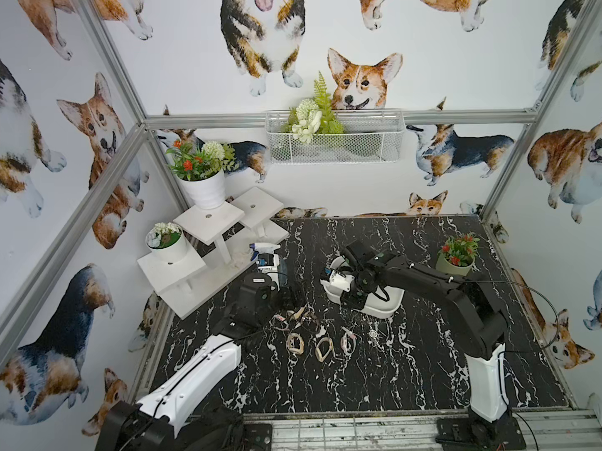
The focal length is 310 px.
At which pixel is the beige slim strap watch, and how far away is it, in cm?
(322, 357), 85.7 cm
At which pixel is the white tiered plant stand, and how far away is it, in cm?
(223, 237), 101.3 cm
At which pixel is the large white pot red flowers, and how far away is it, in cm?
(200, 171), 86.1 cm
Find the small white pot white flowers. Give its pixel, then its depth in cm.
(166, 241), 85.9 cm
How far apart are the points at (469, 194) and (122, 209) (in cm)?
118.6
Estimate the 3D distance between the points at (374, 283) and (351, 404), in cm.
33.4
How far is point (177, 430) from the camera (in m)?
0.45
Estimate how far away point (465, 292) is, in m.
0.57
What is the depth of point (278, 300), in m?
0.73
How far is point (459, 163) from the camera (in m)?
1.11
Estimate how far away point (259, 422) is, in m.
0.79
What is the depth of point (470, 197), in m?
1.23
